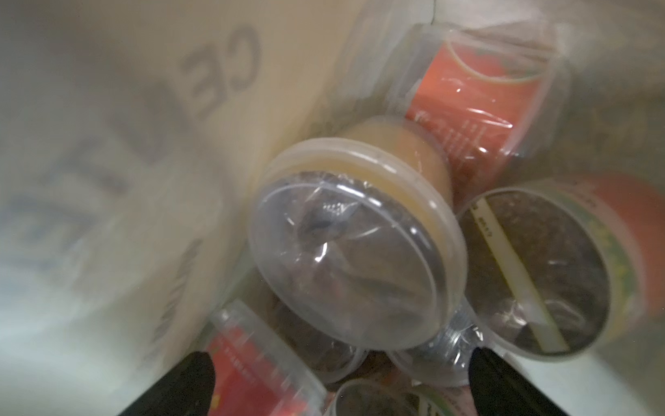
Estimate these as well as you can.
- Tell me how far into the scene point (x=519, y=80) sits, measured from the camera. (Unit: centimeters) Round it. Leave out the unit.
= 11
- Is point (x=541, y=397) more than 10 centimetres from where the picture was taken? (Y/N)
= N
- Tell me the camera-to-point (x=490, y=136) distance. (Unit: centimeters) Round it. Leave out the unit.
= 11
